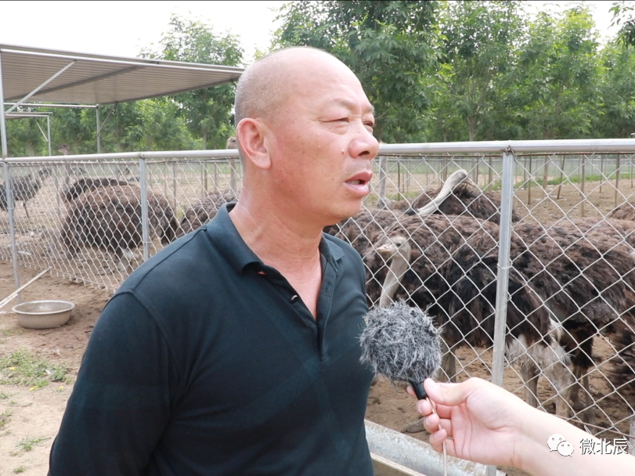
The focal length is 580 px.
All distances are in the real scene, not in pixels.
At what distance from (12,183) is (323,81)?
709 cm

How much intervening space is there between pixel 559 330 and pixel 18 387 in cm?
348

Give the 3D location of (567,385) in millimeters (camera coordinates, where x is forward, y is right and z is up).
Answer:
(3063, 1316, -777)

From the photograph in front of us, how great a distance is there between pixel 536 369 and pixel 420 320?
2375mm

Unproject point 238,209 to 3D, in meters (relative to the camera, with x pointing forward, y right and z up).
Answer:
(1.34, -0.18, 0.07)

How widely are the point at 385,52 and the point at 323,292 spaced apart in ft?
28.6

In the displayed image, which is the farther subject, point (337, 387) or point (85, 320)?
point (85, 320)

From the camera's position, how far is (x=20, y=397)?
150 inches

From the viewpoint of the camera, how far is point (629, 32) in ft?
30.6

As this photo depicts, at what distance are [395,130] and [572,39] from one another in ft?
21.6

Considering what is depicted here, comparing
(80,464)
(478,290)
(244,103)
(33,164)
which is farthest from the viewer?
(33,164)

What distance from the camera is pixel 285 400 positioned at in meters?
1.16

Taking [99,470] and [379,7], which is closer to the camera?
[99,470]

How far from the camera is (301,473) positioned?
46.9 inches

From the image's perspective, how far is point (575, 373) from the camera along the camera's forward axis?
11.9 ft

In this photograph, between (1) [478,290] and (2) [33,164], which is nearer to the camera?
(1) [478,290]

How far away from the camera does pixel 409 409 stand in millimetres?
4001

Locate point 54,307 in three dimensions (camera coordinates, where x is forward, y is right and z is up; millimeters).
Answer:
(5596, -2523, -665)

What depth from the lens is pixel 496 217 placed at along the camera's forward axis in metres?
5.42

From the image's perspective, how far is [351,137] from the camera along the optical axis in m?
1.20

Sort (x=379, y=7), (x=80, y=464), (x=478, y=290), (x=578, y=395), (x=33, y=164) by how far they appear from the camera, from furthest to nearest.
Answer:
(x=379, y=7)
(x=33, y=164)
(x=578, y=395)
(x=478, y=290)
(x=80, y=464)

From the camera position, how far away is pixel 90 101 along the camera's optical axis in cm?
1121

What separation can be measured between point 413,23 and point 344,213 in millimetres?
10301
